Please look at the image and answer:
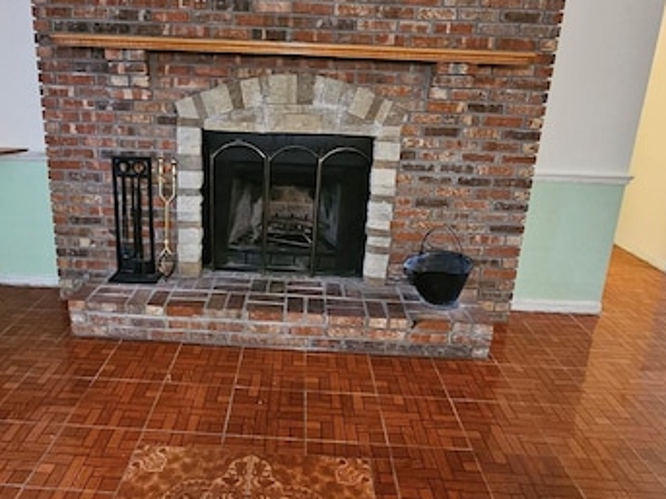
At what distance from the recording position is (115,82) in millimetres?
2572

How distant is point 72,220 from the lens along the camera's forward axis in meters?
2.81

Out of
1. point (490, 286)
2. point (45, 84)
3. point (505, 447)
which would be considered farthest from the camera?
point (490, 286)

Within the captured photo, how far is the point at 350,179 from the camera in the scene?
9.42 ft

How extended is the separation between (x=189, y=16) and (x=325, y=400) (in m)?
1.94

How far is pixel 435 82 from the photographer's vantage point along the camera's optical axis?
2660mm

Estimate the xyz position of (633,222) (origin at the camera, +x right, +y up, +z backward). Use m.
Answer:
(2.36, 0.24, -4.47)

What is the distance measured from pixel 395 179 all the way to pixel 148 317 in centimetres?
146

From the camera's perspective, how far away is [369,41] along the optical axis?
2.58 meters

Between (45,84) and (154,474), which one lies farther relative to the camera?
(45,84)

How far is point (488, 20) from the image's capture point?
260cm

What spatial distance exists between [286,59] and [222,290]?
4.10 ft

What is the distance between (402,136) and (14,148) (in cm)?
215

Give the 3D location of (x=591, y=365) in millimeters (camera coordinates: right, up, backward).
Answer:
(1226, -548, -2756)

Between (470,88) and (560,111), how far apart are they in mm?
574

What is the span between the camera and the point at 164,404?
2.14 metres

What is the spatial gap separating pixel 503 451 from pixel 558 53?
1978mm

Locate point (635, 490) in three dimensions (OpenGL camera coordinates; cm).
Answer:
(101, -80, -199)

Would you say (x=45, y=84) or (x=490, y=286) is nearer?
(x=45, y=84)

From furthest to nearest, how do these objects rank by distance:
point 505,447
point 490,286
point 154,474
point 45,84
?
1. point 490,286
2. point 45,84
3. point 505,447
4. point 154,474

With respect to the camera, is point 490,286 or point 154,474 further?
point 490,286

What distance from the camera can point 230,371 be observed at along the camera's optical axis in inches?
94.7

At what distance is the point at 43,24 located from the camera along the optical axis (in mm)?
2468
